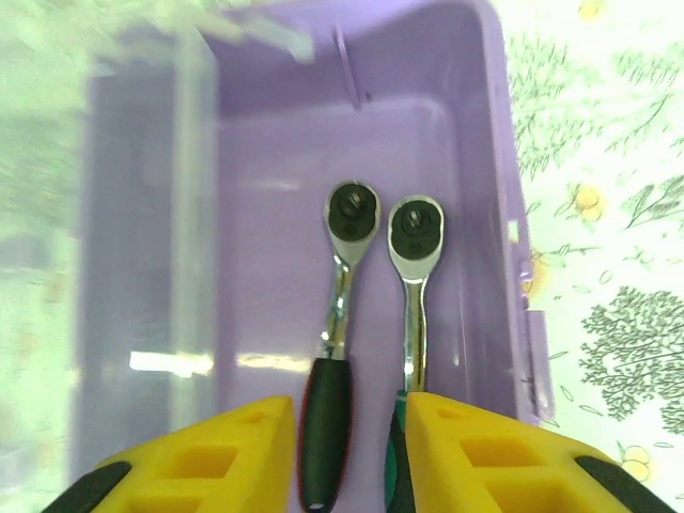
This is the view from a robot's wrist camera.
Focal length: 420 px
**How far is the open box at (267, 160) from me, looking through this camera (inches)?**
Close to 8.7 in.

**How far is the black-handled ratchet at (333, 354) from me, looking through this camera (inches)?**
Close to 7.6 in.

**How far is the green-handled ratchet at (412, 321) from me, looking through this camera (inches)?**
Close to 7.4 in.

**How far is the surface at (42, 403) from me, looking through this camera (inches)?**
Close to 8.7 in.

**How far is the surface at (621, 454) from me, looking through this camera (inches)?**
Close to 7.0 in.

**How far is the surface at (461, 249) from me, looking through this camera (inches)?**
Close to 7.8 in.

